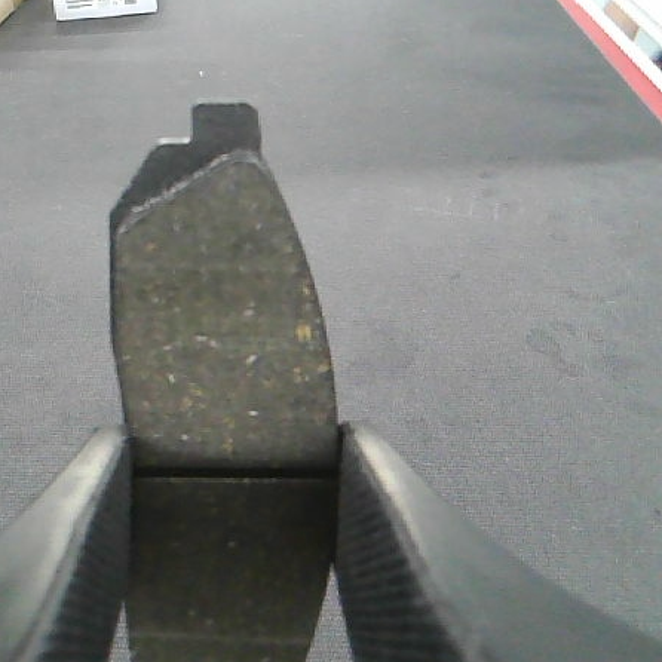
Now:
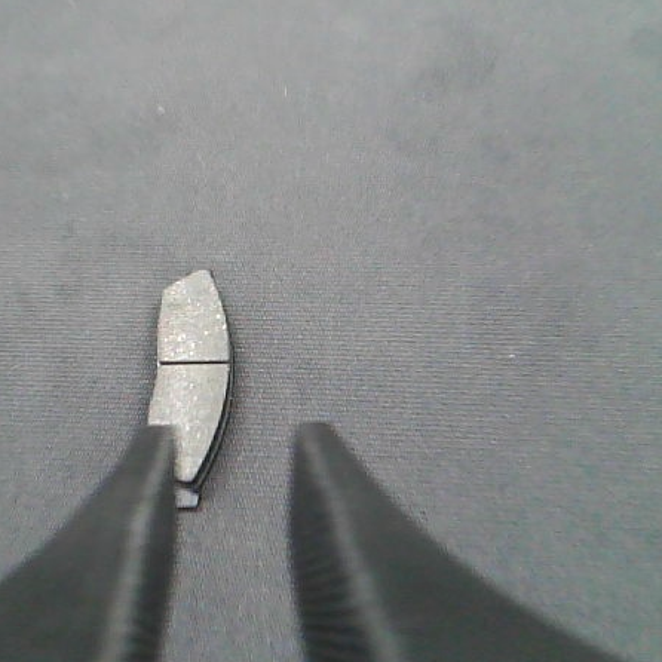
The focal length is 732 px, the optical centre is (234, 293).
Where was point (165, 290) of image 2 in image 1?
hidden
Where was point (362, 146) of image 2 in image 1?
hidden
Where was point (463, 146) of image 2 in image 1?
[390, 423]
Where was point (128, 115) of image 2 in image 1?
[93, 394]
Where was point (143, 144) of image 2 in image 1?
[105, 421]
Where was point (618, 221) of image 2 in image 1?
[530, 493]
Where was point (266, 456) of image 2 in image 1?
out of view
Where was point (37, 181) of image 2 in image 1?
[4, 456]
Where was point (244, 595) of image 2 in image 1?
out of view
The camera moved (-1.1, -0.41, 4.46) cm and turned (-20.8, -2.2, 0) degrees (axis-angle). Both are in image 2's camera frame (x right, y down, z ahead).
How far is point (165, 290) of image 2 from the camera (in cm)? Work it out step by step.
Match in image 1: hidden, so can't triangulate
Estimated depth ≈ 35.6 cm
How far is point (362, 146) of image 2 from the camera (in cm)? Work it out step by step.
Match in image 1: hidden, so can't triangulate
Estimated depth ≈ 39.2 cm
